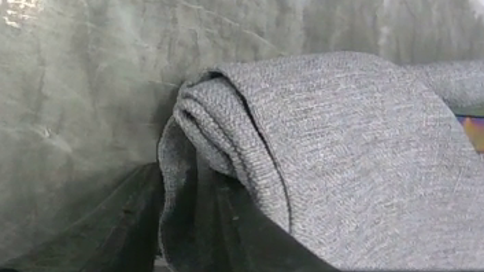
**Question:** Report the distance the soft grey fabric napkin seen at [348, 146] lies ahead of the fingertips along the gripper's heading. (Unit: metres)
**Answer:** About 0.011m.

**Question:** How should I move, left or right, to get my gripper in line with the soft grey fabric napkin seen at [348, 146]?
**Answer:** Right.

